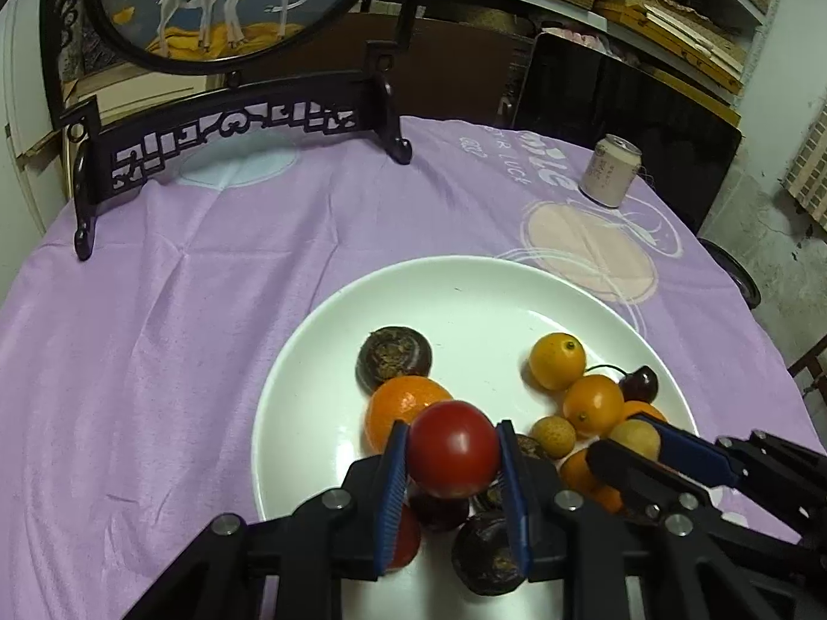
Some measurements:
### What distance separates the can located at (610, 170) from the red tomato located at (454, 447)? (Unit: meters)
0.439 m

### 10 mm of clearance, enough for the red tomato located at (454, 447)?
No

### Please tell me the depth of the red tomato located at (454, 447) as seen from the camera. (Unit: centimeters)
10.3 cm

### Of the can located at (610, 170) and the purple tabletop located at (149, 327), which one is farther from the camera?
The can

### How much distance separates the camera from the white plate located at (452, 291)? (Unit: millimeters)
244 mm

